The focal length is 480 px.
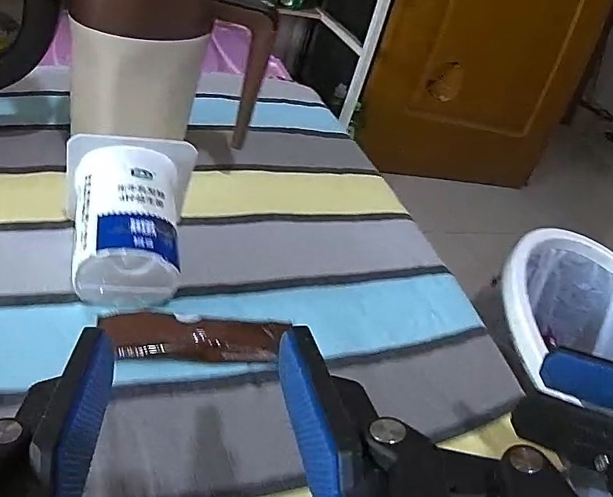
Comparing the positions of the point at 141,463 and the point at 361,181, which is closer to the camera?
the point at 141,463

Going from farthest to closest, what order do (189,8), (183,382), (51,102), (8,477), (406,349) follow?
(51,102) > (406,349) > (189,8) > (183,382) > (8,477)

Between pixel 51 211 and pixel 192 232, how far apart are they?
81 millimetres

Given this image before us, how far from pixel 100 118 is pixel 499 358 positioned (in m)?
0.271

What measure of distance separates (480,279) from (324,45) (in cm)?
74.5

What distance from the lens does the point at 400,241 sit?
318 millimetres

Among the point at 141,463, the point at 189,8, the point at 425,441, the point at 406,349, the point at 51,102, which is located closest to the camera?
the point at 425,441

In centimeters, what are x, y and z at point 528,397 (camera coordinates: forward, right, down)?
(14.9, 7.9, 5.1)

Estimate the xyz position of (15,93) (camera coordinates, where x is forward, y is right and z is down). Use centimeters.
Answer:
(31.1, -22.3, -12.1)

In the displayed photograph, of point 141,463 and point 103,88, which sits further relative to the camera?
point 103,88

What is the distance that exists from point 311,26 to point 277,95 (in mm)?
977

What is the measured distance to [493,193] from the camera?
161.0cm

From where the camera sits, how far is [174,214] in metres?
0.206

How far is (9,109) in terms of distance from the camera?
29.5cm

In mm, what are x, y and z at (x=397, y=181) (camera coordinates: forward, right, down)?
(1438, 281, -198)

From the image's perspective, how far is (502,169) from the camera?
1590mm

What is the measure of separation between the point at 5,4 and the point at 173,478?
1209 millimetres

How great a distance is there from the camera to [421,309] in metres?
0.276

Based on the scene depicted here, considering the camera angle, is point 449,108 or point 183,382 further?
point 449,108

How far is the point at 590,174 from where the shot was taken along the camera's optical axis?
2233mm

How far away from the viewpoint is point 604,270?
0.409m

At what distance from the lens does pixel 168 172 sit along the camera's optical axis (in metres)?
0.216

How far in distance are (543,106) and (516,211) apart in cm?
37.0
